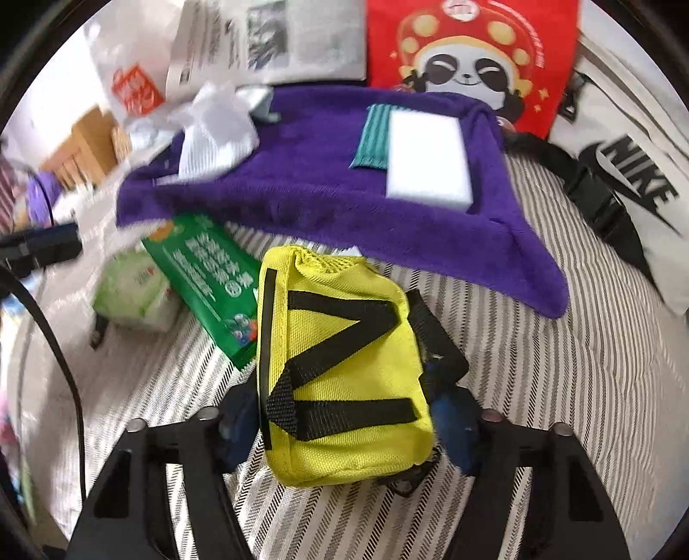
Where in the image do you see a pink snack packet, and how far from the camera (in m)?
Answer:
No pink snack packet in view, so I can't say.
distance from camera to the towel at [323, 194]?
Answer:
0.137 m
